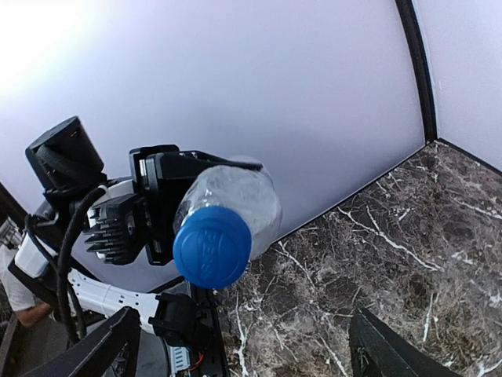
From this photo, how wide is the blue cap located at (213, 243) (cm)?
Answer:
2.8 cm
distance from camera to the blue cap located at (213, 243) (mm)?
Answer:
97 mm
